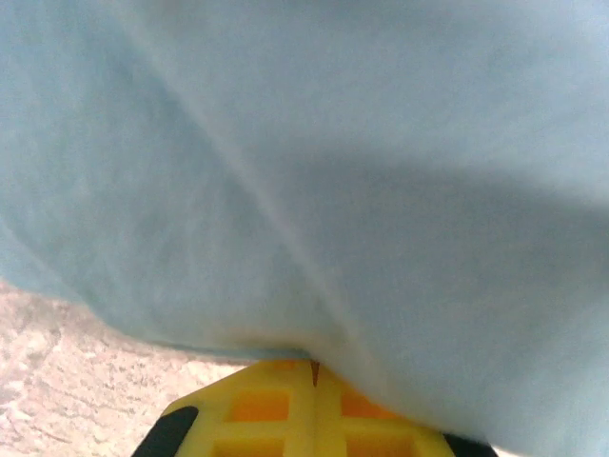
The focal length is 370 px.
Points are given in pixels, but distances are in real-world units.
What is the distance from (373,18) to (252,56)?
0.069 ft

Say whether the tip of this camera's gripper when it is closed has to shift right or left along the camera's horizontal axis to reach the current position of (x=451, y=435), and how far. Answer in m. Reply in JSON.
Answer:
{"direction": "right", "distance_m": 0.020}

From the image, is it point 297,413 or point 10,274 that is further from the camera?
point 10,274

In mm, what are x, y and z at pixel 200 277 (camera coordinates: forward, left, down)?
(78, 23, 10)

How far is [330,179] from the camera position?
0.07 metres

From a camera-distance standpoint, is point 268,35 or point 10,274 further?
point 10,274

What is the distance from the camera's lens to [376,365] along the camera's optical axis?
0.07 meters

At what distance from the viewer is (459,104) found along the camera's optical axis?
67 millimetres

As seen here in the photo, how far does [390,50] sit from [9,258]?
0.09 meters

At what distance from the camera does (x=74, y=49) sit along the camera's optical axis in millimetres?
63

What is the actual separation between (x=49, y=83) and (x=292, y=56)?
44 millimetres

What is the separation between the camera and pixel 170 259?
78mm

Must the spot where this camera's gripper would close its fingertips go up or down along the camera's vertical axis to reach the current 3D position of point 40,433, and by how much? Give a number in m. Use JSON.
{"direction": "down", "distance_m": 0.024}

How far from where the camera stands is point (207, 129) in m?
0.07

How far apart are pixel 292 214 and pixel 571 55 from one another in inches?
2.22

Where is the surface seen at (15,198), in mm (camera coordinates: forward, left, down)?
(73, 58, -6)

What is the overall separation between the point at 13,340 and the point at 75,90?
68 mm

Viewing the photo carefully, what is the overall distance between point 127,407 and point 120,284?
0.04 m

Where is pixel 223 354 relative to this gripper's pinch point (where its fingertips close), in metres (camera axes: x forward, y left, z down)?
(0.001, 0.023, -0.003)

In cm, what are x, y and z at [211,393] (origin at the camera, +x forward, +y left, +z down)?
(6.8, 1.8, 3.0)

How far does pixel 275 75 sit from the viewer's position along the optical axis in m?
0.06

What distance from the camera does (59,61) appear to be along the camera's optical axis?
6.4cm

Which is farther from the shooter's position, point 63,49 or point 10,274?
point 10,274

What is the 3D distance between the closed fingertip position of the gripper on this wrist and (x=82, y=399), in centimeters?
6.5

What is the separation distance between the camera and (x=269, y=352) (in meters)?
0.09
